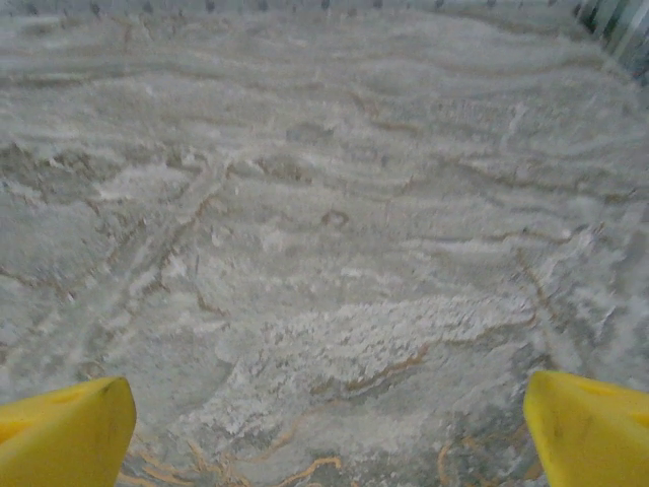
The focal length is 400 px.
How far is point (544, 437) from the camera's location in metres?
0.09

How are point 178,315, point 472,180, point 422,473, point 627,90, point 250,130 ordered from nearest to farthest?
1. point 422,473
2. point 178,315
3. point 472,180
4. point 250,130
5. point 627,90

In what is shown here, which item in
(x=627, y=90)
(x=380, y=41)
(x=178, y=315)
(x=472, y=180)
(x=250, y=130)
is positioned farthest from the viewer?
(x=380, y=41)

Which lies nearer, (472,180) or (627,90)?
(472,180)

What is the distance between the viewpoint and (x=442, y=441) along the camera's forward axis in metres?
0.15

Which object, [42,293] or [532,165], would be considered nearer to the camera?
[42,293]

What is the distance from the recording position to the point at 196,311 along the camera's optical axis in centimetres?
18.5

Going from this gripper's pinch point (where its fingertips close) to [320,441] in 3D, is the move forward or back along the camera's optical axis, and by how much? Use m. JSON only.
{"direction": "forward", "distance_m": 0.058}

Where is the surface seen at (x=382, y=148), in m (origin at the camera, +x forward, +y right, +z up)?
(0.255, 0.037, 0.061)

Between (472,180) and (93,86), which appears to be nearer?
(472,180)

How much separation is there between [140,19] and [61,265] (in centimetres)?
28.3

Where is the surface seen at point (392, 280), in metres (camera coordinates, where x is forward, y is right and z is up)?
(0.195, 0.033, -0.018)

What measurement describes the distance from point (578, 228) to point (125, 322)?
23.7cm

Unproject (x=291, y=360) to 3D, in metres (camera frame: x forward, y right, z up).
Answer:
(0.171, -0.015, -0.050)

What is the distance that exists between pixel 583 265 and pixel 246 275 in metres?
0.17

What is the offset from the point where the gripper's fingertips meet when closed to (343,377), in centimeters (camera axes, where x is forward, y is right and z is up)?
(7.3, 0.6, -2.1)

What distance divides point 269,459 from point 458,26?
1.237 ft

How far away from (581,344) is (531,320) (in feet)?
0.07

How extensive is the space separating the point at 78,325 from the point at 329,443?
12.6cm

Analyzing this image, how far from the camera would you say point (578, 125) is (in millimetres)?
269

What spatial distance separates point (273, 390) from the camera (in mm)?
163

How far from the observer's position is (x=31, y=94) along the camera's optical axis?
297mm

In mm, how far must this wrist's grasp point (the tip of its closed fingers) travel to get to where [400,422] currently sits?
76

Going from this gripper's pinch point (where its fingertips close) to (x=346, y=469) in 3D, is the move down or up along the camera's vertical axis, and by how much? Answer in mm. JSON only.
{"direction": "down", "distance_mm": 48}

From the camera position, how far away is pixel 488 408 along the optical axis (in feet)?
0.52

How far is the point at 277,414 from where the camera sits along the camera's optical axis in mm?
157

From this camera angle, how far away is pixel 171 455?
149 mm
